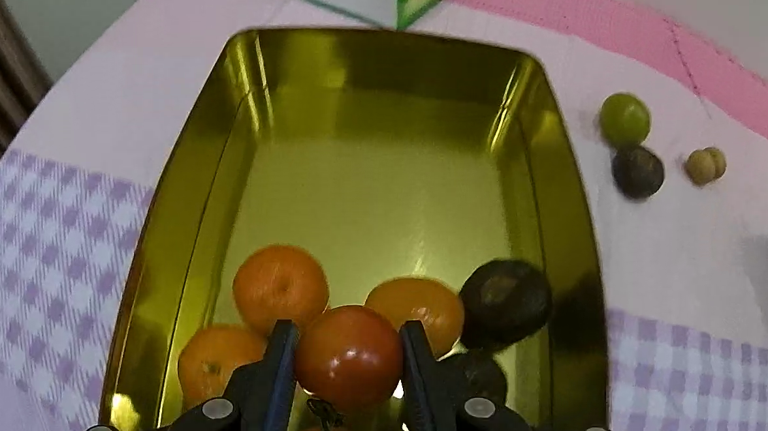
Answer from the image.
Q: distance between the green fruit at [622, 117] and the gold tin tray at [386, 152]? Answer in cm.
15.7

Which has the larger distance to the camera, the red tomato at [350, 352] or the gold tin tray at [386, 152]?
gold tin tray

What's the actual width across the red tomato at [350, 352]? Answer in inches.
1.1

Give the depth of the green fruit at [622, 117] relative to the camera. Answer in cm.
20.7

